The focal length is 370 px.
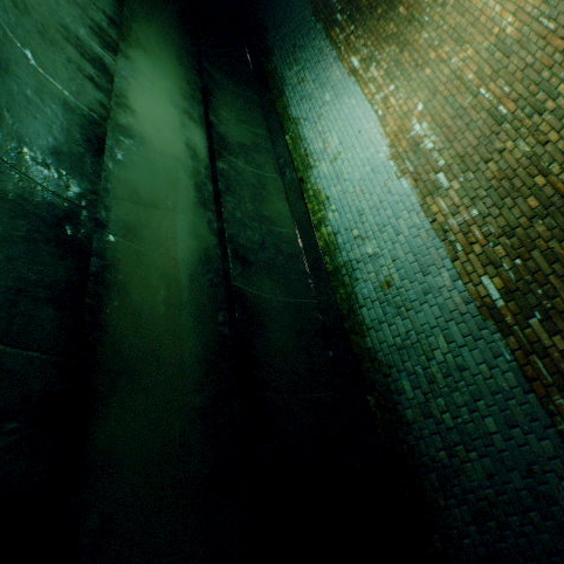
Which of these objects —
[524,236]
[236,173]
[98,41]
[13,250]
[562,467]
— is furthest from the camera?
[236,173]

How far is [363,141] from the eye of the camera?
585 centimetres

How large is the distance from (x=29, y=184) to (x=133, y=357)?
1.47 m

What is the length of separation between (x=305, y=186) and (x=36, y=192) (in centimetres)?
429

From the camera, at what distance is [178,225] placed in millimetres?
4246

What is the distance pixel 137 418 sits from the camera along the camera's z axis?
112 inches

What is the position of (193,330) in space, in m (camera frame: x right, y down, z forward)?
(-0.84, 0.45, 3.70)

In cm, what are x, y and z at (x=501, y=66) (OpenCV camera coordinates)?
(275, -270, 430)

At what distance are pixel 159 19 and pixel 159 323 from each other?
20.1 ft

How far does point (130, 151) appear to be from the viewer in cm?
413

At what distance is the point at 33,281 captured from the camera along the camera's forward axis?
2.49m

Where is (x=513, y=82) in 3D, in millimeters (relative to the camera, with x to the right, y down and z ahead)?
(2794, -2415, 4168)

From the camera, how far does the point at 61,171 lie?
3044 millimetres

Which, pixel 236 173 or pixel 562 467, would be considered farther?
pixel 236 173

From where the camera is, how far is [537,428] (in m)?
3.46

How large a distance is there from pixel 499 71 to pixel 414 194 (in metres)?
1.81

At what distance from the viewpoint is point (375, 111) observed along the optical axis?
589 centimetres

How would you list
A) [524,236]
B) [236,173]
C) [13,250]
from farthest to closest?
[236,173]
[524,236]
[13,250]

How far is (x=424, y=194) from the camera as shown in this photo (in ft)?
16.0

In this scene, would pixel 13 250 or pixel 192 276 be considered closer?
pixel 13 250

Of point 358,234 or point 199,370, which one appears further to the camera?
point 358,234

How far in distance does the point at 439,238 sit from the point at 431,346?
1353mm

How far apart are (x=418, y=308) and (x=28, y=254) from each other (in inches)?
152
